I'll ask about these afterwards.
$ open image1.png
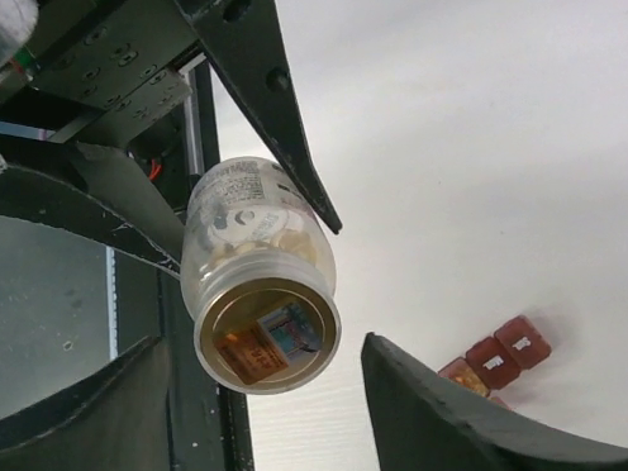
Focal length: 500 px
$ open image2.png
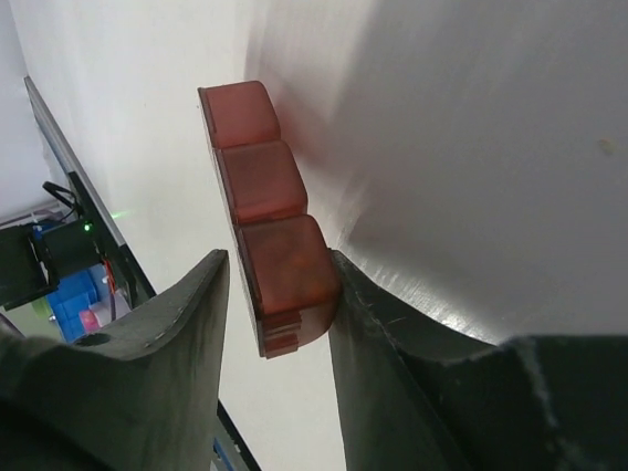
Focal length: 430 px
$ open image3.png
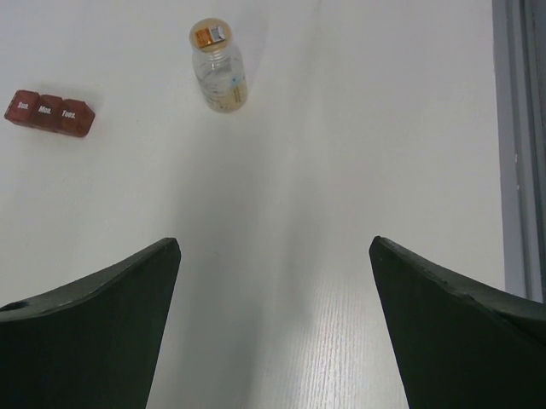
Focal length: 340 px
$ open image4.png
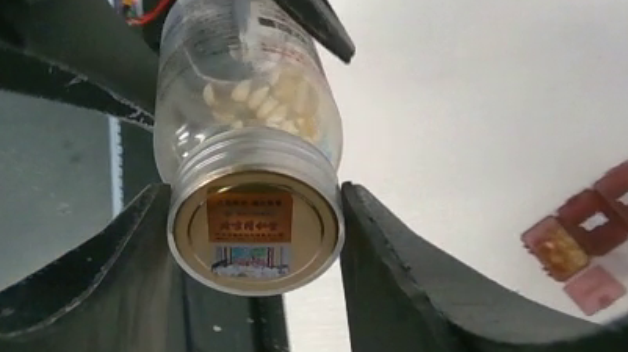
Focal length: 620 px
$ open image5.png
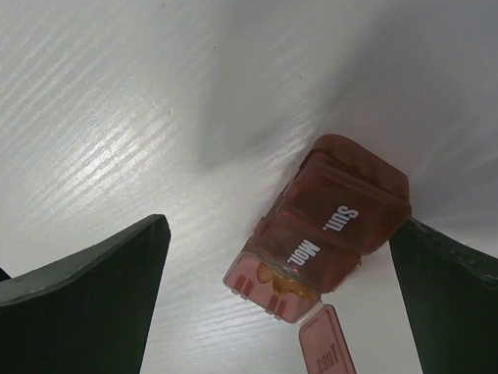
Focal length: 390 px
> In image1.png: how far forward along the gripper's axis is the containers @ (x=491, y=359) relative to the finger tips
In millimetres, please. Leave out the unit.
130
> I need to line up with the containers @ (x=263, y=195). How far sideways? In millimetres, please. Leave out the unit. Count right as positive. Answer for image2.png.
-3
